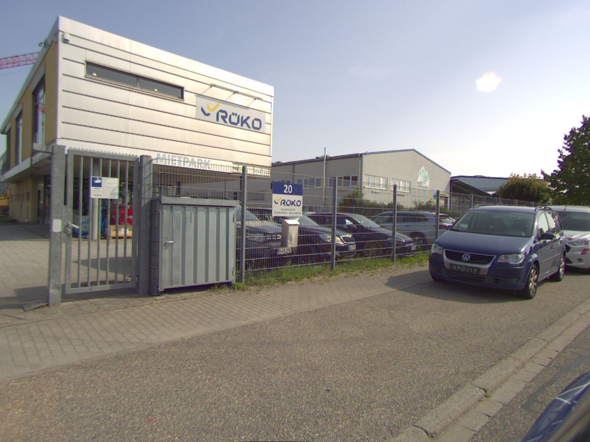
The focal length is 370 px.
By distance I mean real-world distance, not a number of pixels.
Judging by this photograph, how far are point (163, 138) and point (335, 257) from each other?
1054 centimetres

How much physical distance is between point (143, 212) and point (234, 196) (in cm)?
155

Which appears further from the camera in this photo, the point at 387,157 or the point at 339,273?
the point at 387,157

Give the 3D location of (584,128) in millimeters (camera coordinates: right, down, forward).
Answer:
(11880, -3672, 15797)

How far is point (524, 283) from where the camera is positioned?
21.3 feet

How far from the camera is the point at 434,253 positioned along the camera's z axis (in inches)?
291

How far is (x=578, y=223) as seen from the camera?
11.8 metres

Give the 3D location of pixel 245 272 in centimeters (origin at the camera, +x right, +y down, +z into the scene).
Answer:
(-92, 92, 676)

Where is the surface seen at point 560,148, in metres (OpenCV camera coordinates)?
(11.36, -2.98, 16.42)

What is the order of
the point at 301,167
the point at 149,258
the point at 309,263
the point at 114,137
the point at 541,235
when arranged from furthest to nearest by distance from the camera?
the point at 301,167 > the point at 114,137 > the point at 309,263 > the point at 541,235 > the point at 149,258

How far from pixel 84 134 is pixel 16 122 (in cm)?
1432

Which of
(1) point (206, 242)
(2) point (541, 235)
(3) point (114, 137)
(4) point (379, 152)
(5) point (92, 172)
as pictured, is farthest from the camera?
(4) point (379, 152)

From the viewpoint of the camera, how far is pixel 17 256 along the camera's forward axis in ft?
30.3

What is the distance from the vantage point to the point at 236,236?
282 inches

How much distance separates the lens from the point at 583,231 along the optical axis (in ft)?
32.8

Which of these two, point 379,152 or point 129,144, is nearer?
point 129,144

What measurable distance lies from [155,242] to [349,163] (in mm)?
34222

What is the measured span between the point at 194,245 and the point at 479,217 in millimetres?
6724

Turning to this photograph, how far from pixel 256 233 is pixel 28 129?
57.5 ft

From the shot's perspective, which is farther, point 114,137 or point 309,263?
point 114,137

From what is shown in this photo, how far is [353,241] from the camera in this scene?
30.4ft

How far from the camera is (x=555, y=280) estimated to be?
8547 millimetres

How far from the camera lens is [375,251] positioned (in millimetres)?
10904
